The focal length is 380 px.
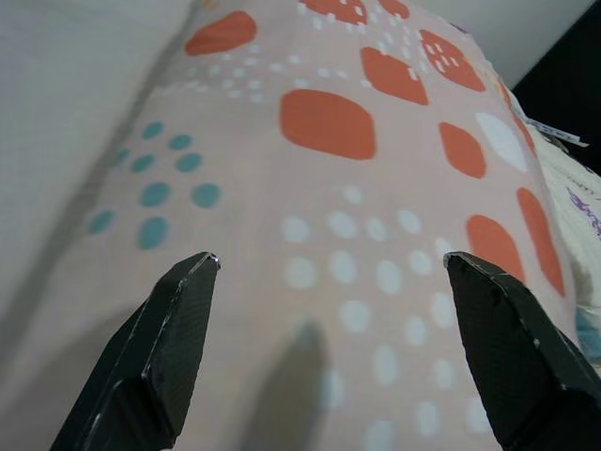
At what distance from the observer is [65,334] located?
0.125 meters

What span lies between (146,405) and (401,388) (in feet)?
0.314

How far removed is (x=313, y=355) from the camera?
0.438 ft

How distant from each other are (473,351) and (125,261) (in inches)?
4.72

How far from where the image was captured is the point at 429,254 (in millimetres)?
174

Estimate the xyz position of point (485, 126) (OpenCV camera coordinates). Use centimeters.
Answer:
(13.4, -7.2, 28.2)

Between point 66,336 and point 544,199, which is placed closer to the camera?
point 66,336

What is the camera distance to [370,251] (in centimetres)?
16.4

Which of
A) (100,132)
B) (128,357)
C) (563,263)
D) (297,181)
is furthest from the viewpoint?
(100,132)

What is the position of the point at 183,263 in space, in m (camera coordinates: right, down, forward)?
(-0.032, 0.011, 0.100)

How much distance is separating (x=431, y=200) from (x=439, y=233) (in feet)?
0.072

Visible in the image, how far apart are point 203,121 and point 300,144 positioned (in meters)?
0.052

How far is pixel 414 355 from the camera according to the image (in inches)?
5.62

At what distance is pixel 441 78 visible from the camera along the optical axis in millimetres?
300

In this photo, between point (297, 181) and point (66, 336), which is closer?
point (66, 336)

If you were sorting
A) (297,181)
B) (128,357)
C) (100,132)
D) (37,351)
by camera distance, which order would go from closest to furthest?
1. (128,357)
2. (37,351)
3. (297,181)
4. (100,132)

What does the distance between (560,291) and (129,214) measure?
234 mm

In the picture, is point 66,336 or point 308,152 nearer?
point 66,336

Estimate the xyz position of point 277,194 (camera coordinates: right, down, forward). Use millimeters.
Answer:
(-12, -12, 169)

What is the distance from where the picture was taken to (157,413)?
0.072 m

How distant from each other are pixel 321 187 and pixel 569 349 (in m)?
0.122

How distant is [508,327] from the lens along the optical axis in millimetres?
79

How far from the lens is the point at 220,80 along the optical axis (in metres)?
0.225
